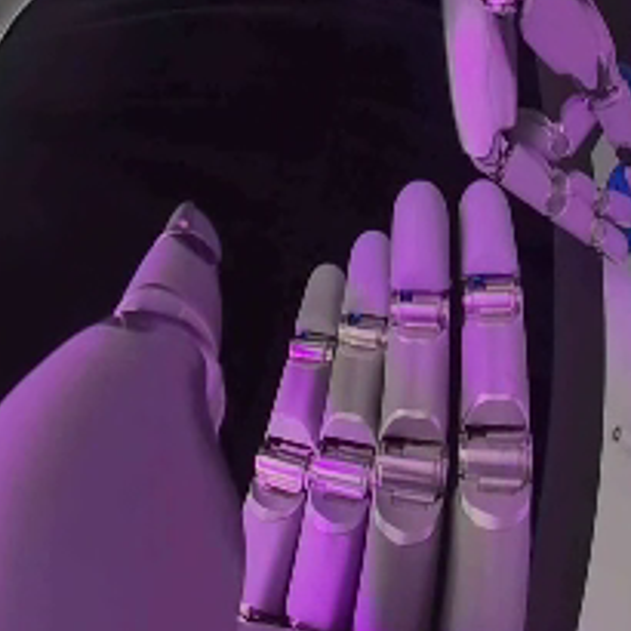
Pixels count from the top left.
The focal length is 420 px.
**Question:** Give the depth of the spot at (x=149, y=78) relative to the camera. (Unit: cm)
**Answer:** 88.2 cm

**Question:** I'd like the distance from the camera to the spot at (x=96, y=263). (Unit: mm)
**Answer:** 684 mm

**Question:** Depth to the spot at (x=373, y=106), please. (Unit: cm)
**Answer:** 80.4 cm

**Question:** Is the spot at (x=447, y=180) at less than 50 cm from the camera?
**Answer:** No

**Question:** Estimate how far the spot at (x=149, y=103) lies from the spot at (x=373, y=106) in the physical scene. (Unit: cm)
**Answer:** 48.1 cm

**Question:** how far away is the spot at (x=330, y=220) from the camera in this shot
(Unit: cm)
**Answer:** 69.7 cm

